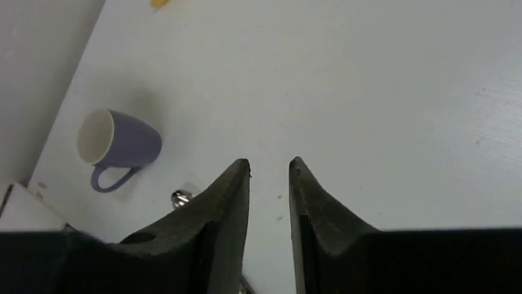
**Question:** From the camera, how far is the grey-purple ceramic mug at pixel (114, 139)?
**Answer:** The grey-purple ceramic mug at pixel (114, 139) sits about 51.0cm away.

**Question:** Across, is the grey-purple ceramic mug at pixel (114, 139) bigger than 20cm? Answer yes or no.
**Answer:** No.

